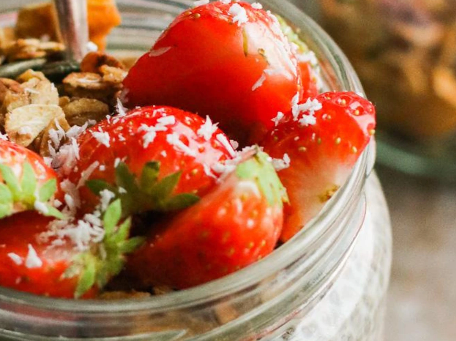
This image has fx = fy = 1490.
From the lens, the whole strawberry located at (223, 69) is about 0.239 m away.
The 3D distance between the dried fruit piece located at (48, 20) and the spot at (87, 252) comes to 0.071 m.
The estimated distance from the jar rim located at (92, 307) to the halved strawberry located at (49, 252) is 0.011 m.
